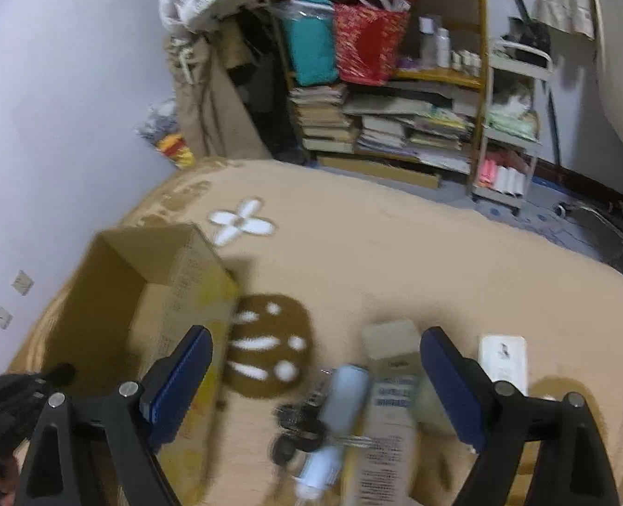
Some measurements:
**Question:** Roughly how much farther back than the point at (271, 359) is the point at (409, 205)?
[A] 155 millimetres [B] 98 millimetres
**Answer:** [B]

**Question:** distance camera the point at (354, 470)
[A] 1087 millimetres [B] 567 millimetres [C] 296 millimetres [D] 154 millimetres
**Answer:** [D]

**Question:** Roughly how far is the point at (353, 363) from the point at (354, 470) in the actual scene?
[A] 22 millimetres [B] 101 millimetres [C] 10 millimetres [D] 47 millimetres
**Answer:** [B]

